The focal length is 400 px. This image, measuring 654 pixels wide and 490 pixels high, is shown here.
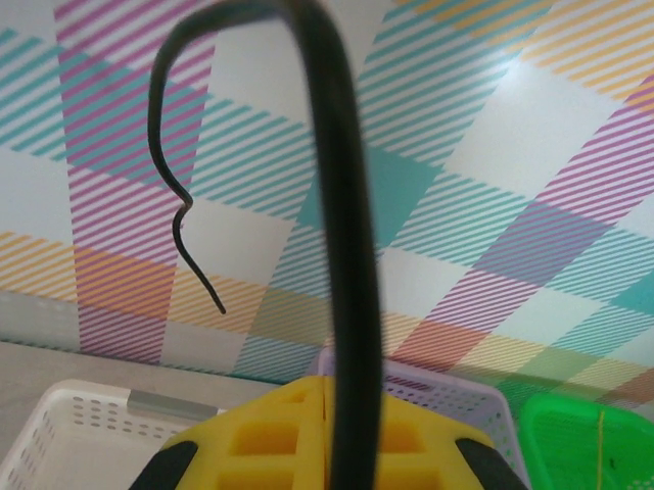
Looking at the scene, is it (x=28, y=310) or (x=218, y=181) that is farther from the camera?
(x=28, y=310)

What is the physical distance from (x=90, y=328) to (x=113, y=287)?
82mm

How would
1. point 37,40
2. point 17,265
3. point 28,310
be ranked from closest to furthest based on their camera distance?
point 37,40 → point 17,265 → point 28,310

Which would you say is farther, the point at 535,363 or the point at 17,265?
the point at 535,363

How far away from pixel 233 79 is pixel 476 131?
168 mm

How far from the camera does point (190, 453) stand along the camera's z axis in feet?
0.20

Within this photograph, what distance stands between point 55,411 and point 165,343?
0.415 ft

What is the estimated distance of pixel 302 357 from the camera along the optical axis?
19.09 inches

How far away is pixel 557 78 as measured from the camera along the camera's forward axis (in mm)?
255

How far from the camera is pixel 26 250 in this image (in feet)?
1.15

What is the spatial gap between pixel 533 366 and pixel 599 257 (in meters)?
0.21

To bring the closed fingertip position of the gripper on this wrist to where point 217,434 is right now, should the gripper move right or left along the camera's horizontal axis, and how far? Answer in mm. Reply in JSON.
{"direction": "left", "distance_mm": 18}

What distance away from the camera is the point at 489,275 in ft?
1.28

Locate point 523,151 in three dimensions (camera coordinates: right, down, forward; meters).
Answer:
(0.149, -0.070, 0.292)

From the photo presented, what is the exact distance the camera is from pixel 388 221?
0.34 meters

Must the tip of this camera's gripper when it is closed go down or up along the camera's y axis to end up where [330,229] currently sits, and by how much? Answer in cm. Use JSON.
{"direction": "up", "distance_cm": 3.7}

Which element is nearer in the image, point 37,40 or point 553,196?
point 37,40

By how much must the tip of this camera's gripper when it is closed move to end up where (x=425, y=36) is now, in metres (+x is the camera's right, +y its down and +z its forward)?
(0.061, -0.160, 0.143)

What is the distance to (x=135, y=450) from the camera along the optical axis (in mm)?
394

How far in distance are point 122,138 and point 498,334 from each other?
16.87 inches

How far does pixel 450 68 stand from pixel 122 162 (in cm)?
23.5

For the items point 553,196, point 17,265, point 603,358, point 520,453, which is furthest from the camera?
point 603,358

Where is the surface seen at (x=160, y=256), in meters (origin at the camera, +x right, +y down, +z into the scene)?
(-0.144, 0.009, 0.360)

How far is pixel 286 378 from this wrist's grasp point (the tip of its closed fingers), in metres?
0.45

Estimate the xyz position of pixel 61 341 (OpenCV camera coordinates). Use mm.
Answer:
(-291, 107, 445)

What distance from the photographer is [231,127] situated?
0.27m

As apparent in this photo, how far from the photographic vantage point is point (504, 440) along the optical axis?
0.48 meters
